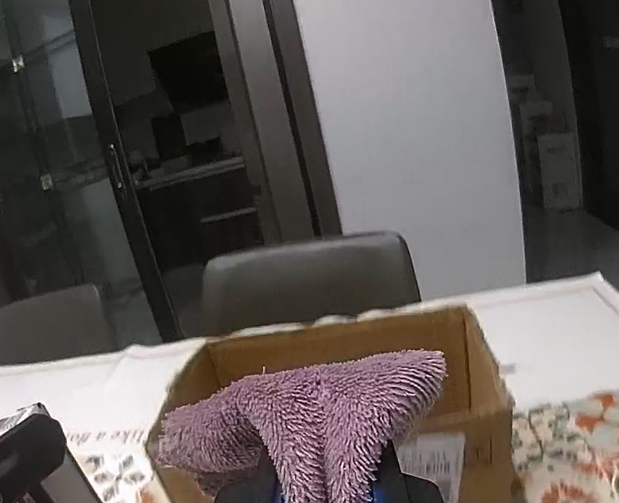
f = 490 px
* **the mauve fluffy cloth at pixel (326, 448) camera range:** 99mm
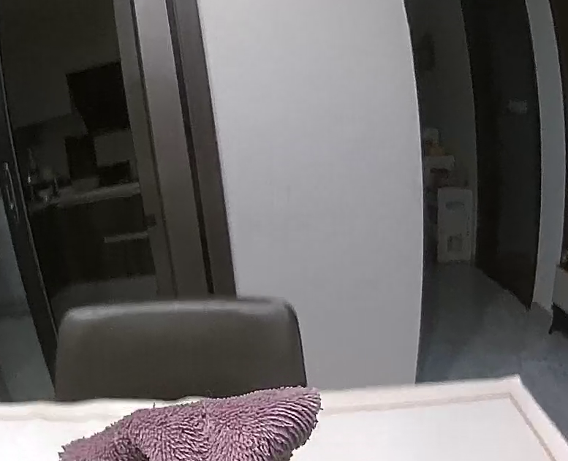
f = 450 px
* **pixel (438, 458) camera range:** 407mm
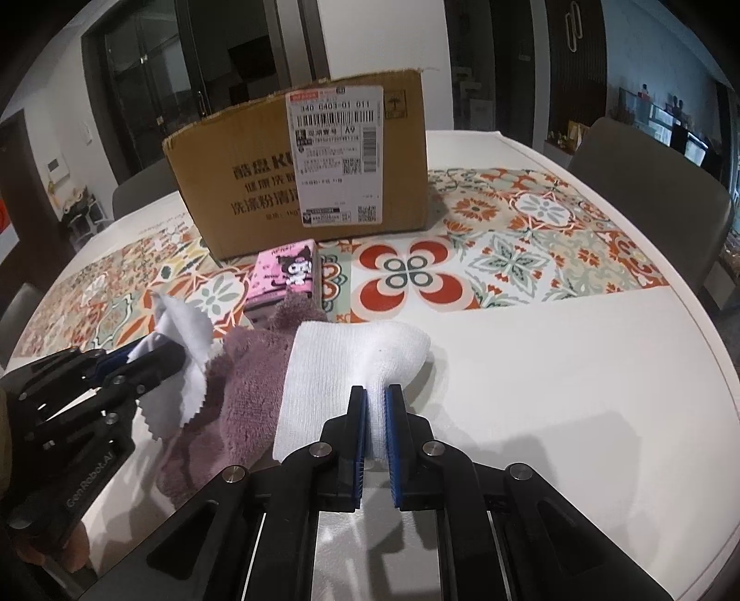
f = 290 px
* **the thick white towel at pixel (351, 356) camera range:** 142mm
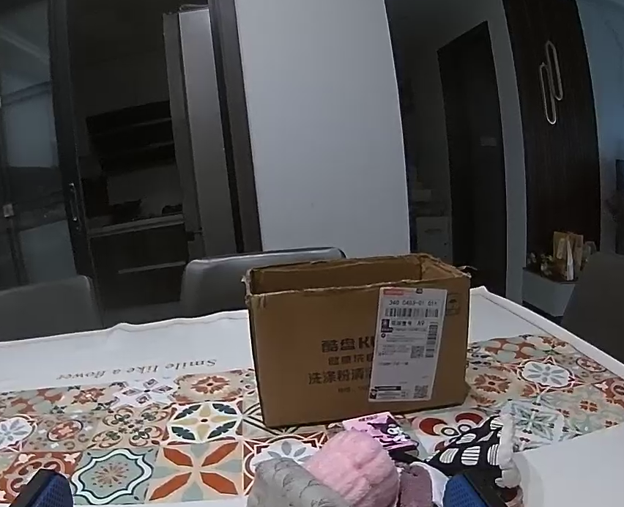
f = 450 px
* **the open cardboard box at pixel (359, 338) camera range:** 443mm
